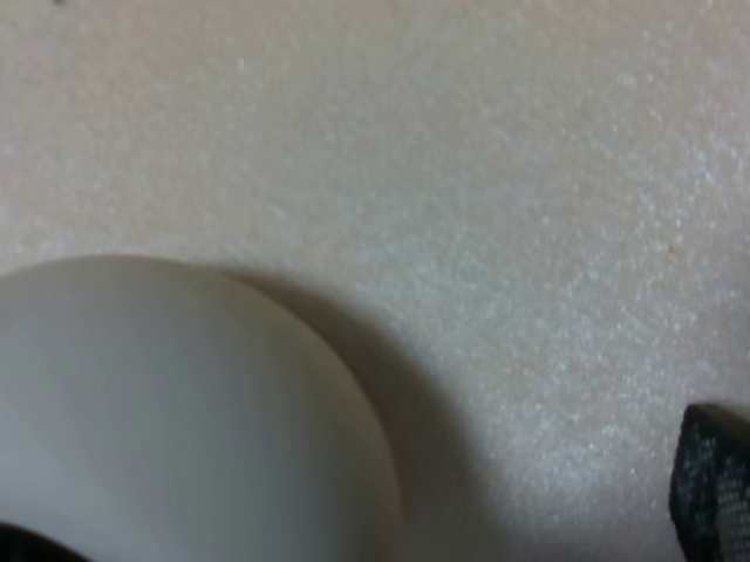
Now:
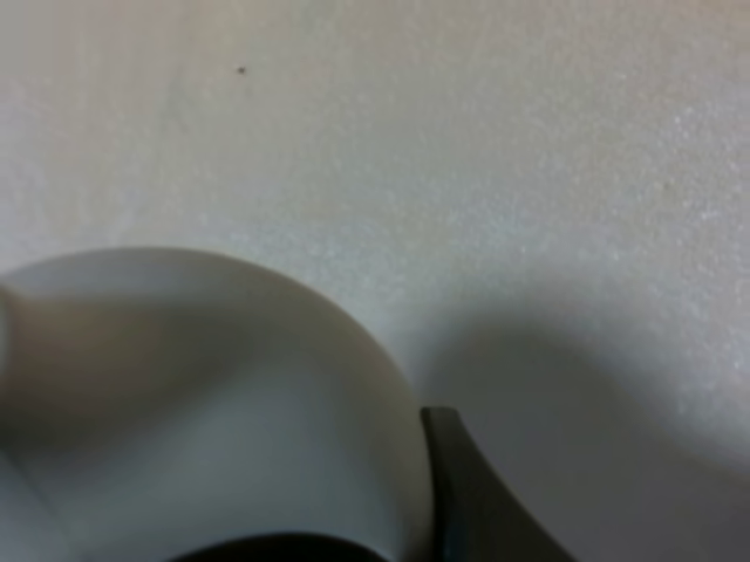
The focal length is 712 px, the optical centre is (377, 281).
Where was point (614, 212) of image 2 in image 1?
[593, 274]
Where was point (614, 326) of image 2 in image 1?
[573, 424]
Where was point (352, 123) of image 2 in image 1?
[227, 99]
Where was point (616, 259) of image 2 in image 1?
[588, 337]
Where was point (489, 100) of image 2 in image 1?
[433, 91]
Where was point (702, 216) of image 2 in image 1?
[714, 293]
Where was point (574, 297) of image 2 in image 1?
[524, 382]
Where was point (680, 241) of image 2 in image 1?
[678, 324]
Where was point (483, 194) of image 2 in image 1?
[412, 227]
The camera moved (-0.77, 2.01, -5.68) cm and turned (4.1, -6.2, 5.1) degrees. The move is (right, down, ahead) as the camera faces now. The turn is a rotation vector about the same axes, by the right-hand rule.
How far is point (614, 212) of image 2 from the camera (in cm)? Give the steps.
Same point in image 1: (593, 274)
Lens distortion: small
Without the rotation = (593, 274) rotated by (-4.1, 6.2, -5.1) degrees = (681, 302)
Shift in y = 302 - 212 = 90 px
Pixels from centre = 302 - 281 = 21 px
Depth = (focal length × move down - pixels from centre × move ahead) / shift = (712 × 2.01 - 21 × (-5.68)) / 90 = (1431.12 - (-119.28)) / 90 = 1550.4 / 90 = 17.2 cm
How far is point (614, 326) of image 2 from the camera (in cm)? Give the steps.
Same point in image 1: (573, 424)
Lens distortion: small
Without the rotation = (573, 424) rotated by (-4.1, 6.2, -5.1) degrees = (678, 462)
Shift in y = 462 - 326 = 136 px
Pixels from centre = 462 - 281 = 181 px
Depth = (focal length × move down - pixels from centre × move ahead) / shift = (712 × 2.01 - 181 × (-5.68)) / 136 = (1431.12 - (-1028.08)) / 136 = 2459.2 / 136 = 18.1 cm
